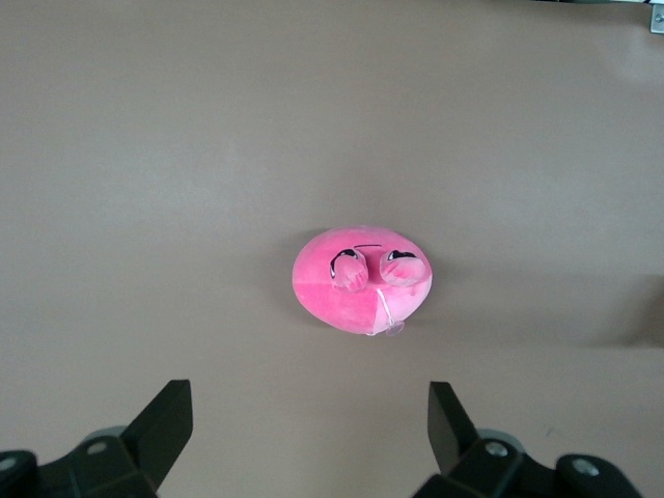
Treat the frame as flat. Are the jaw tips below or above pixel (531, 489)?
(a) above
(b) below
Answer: a
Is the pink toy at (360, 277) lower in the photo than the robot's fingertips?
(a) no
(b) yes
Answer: a
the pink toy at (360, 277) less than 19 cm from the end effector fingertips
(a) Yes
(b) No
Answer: b
